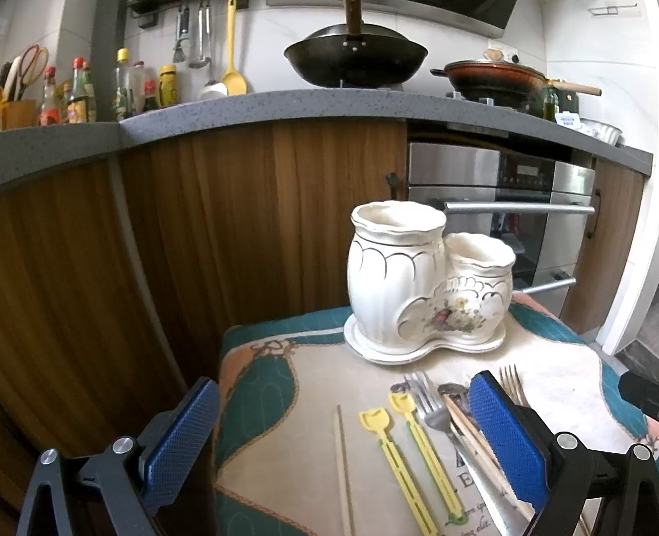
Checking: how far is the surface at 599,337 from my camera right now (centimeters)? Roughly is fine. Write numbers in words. Ninety-four centimetres
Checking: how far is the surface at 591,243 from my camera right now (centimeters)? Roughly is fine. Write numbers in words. Sixty-eight centimetres
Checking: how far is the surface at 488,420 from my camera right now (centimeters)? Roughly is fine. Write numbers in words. Nine centimetres
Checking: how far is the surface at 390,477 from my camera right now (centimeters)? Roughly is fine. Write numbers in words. Nineteen centimetres
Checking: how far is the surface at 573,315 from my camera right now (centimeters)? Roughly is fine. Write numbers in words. Eighty-one centimetres
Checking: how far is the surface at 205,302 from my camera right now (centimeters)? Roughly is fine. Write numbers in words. Fifty-two centimetres
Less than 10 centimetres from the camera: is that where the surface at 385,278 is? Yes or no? No
